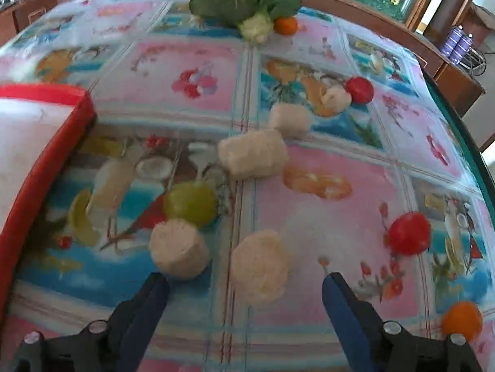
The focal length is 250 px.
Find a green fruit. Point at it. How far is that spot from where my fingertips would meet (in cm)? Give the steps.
Where the fingertips would meet: at (243, 274), depth ~ 13.1 cm
Green fruit: at (191, 203), depth ~ 12.3 cm
Ahead = object depth - fingertip depth = 12.3 - 13.1 = -0.8 cm
Right of the fingertips ~ -2.6 cm
Down from the fingertips ~ -3.8 cm
Distance = sqrt(ahead**2 + right**2 + down**2) = sqrt((-0.8)**2 + (-2.6)**2 + (-3.8)**2) = 4.7 cm
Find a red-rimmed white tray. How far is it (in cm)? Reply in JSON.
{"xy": [55, 157], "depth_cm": 11.7}
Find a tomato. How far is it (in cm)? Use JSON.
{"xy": [409, 233], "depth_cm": 13.8}
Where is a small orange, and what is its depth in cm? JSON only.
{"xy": [285, 26], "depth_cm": 27.4}
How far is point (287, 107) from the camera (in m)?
0.168
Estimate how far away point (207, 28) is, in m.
0.267
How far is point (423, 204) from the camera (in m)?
0.183
